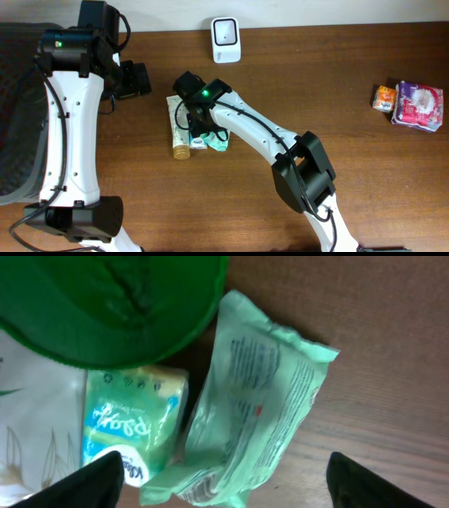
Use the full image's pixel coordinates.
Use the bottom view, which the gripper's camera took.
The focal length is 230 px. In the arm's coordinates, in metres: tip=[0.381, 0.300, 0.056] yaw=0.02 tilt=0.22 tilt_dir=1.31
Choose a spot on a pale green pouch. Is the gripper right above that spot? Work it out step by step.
Pale green pouch: pixel (259, 389)
Going straight down, the gripper lands at: (219, 434)
Gap right in the picture: about 0.021 m
Gap up in the picture: about 0.026 m
Picture right, in the arm's axes = (cos(yaw), sin(yaw)) = (cos(0.02), sin(0.02)) = (1.000, 0.020)
Picture up, in the arm's axes = (-sin(yaw), cos(yaw)) = (-0.020, 1.000)
Move = gap right * picture right + gap up * picture up = 0.021 * (1.000, 0.020) + 0.026 * (-0.020, 1.000) = (0.020, 0.026) m
Target = tip + move = (0.381, 0.300) + (0.020, 0.026) = (0.401, 0.326) m
Length of the move = sqrt(0.020^2 + 0.026^2) = 0.033 m
Lined up (within 0.02 m)? 0.033 >= 0.02, so no
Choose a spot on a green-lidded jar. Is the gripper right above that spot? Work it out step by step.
Green-lidded jar: pixel (112, 298)
Going straight down, the gripper lands at: (219, 434)
Gap right in the picture: about -0.030 m
Gap up in the picture: about 0.063 m
Picture right, in the arm's axes = (cos(yaw), sin(yaw)) = (cos(0.02), sin(0.02)) = (1.000, 0.020)
Picture up, in the arm's axes = (-sin(yaw), cos(yaw)) = (-0.020, 1.000)
Move = gap right * picture right + gap up * picture up = -0.030 * (1.000, 0.020) + 0.063 * (-0.020, 1.000) = (-0.031, 0.062) m
Target = tip + move = (0.381, 0.300) + (-0.031, 0.062) = (0.350, 0.362) m
Length of the move = sqrt((-0.031)^2 + 0.062^2) = 0.069 m
Lined up (within 0.02 m)? 0.069 >= 0.02, so no
